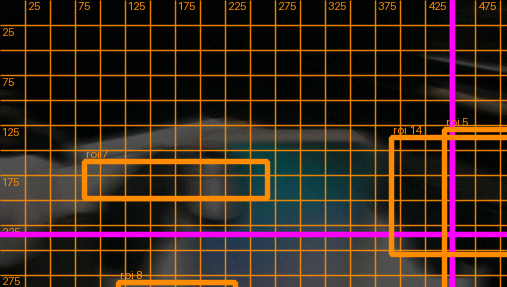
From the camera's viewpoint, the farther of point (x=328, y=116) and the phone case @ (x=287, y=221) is point (x=328, y=116).
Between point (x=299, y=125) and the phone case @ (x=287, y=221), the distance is 5 ft.
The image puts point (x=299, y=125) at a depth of 5 ft.
